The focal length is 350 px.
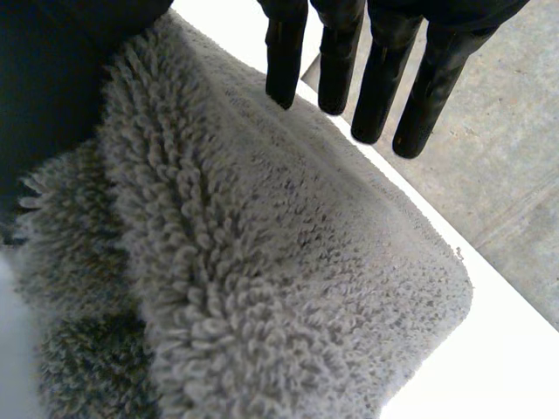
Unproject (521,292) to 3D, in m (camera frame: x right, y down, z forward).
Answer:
(0.397, 0.140, 0.551)

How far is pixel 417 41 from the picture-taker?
0.70m

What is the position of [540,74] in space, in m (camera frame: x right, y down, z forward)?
(0.436, -0.219, 0.563)

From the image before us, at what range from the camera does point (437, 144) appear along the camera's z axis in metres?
0.66

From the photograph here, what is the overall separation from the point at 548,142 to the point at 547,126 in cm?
2.8

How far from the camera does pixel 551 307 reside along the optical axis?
0.53m

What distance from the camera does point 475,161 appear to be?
2.015ft

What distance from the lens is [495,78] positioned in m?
0.60

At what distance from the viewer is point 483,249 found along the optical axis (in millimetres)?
593

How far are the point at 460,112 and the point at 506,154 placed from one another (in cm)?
11.4

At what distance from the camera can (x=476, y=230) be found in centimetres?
60.3

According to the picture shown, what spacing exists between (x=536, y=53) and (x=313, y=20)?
0.44 metres

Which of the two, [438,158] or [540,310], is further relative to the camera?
[438,158]

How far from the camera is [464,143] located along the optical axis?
62.9cm

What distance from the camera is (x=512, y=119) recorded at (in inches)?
22.96

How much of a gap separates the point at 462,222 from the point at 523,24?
355mm

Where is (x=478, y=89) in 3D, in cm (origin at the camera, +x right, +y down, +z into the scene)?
(36.8, -21.4, 62.2)

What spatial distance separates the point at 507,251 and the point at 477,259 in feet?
0.27

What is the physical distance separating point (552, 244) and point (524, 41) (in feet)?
1.14

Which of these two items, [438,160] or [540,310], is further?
[438,160]
